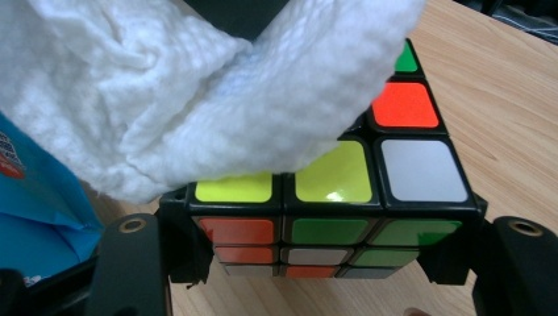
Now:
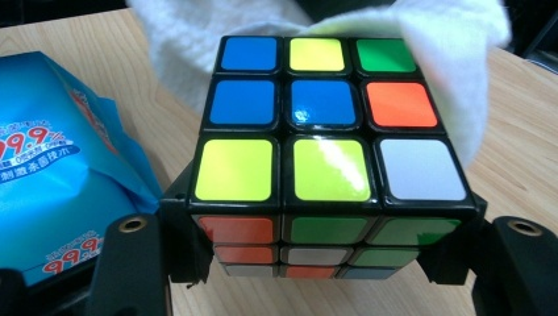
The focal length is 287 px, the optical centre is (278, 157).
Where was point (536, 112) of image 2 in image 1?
[504, 74]
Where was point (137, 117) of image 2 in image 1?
hidden
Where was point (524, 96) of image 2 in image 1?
[491, 58]
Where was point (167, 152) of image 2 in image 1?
hidden
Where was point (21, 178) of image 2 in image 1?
out of view
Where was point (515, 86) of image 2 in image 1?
[482, 47]
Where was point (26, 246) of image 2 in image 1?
out of view
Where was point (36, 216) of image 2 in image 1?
out of view
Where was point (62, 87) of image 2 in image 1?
out of view
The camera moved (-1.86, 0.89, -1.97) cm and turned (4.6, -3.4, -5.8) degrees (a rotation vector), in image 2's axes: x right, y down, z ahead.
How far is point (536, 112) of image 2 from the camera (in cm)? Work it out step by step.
Match in image 1: (504, 74)
Lens distortion: small
Corrected for the turn = (504, 74) rotated by (-4.6, 3.4, 5.8) degrees = (535, 120)
Disparity in y = 120 - 112 = 8 px, too small to triangulate
Estimated depth ≈ 26.0 cm
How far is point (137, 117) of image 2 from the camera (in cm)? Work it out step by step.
Match in image 1: hidden, so can't triangulate
Estimated depth ≈ 22.4 cm
